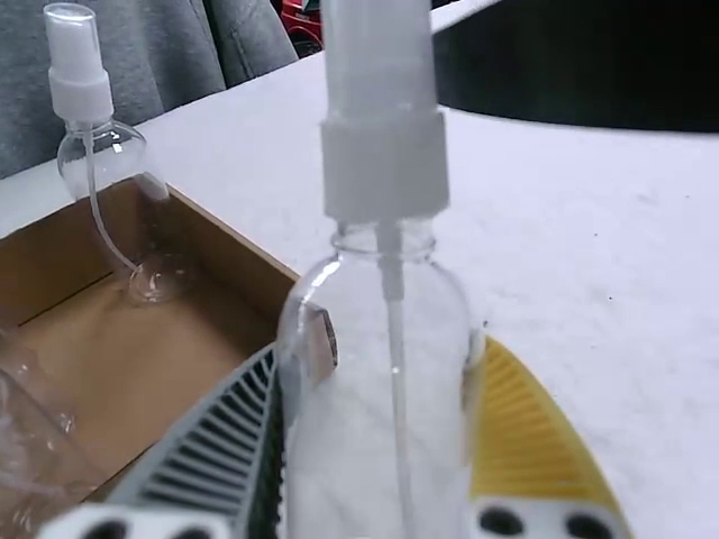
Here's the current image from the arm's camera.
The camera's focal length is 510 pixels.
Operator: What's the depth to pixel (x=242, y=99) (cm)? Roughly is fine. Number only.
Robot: 53
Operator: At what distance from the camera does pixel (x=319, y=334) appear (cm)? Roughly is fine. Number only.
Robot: 10
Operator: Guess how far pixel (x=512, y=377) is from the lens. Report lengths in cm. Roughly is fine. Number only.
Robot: 11
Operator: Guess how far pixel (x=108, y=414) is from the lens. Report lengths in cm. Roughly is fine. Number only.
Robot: 26
